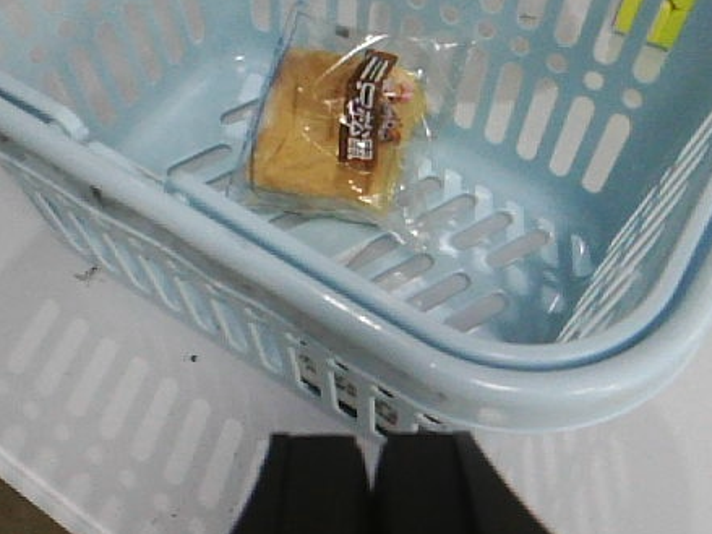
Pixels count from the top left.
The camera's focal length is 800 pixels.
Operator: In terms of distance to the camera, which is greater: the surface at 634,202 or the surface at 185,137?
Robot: Looks like the surface at 185,137.
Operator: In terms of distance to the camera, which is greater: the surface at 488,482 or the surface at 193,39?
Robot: Looks like the surface at 193,39.
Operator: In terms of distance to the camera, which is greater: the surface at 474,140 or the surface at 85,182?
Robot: Looks like the surface at 474,140.
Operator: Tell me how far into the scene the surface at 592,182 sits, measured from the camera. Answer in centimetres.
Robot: Maybe 40.9cm.
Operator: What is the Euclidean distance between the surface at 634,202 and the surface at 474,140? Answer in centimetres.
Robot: About 9.5cm, straight-line.
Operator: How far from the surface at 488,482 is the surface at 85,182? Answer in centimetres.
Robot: Just about 16.5cm.
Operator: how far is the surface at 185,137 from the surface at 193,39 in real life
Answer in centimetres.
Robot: ~5.5cm
